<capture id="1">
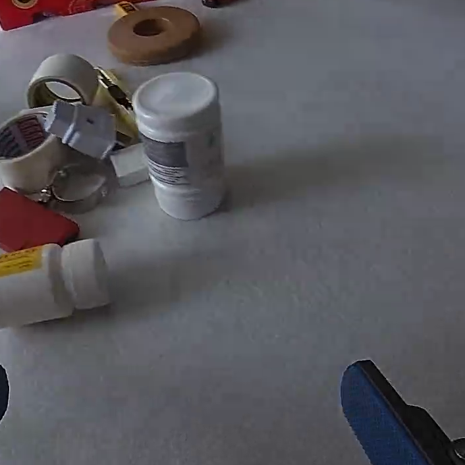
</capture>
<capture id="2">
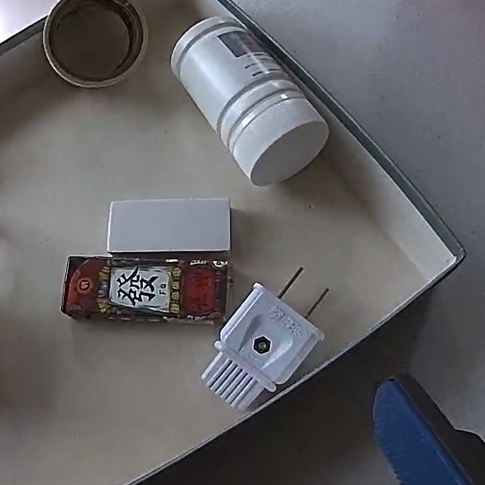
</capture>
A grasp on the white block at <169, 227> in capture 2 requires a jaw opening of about 2 centimeters.
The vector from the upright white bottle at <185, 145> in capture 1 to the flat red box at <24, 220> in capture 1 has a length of 11 centimeters.
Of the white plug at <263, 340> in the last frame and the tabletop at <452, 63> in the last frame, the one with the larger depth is the tabletop.
